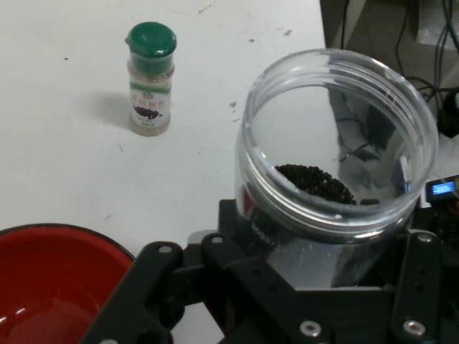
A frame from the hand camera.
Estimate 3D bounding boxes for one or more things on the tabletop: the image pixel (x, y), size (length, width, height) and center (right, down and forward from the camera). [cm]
- green-capped spice bottle: [152, 45]; [3.6, 3.5, 10.4]; [-6.6, -7.2, 37.0] cm

